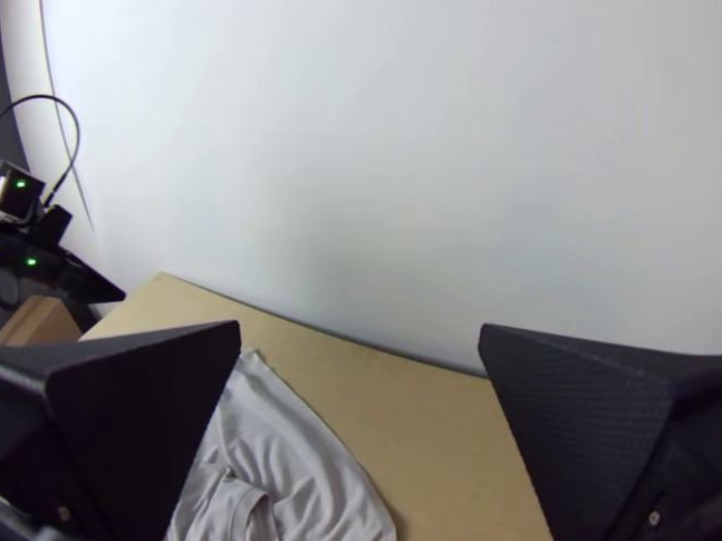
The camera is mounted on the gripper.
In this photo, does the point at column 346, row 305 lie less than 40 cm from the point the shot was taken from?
Nope.
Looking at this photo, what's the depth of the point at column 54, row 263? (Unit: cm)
35.9 cm.
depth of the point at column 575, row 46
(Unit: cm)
31.1 cm.
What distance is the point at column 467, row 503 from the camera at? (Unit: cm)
43.1 cm.
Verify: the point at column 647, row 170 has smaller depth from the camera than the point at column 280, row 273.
Yep.
